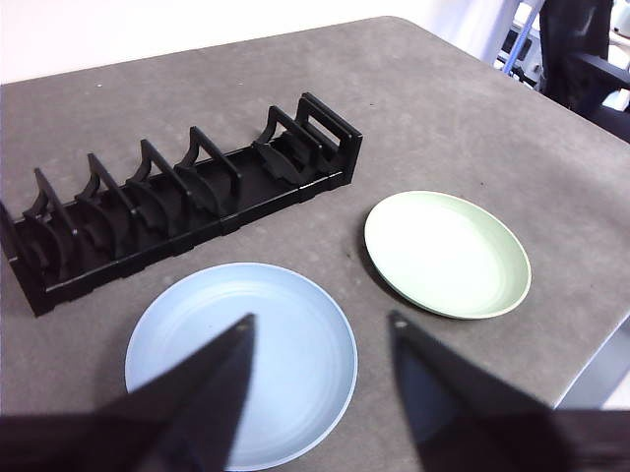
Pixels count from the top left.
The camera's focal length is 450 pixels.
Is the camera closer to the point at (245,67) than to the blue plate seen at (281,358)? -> Nope.
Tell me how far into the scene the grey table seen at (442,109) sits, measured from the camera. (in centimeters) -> 81.1 cm.
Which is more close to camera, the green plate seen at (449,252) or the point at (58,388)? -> The point at (58,388).
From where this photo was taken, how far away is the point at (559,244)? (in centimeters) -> 60.2 cm.
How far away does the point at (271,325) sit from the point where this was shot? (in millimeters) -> 440 mm.
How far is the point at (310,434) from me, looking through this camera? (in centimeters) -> 36.6 cm.
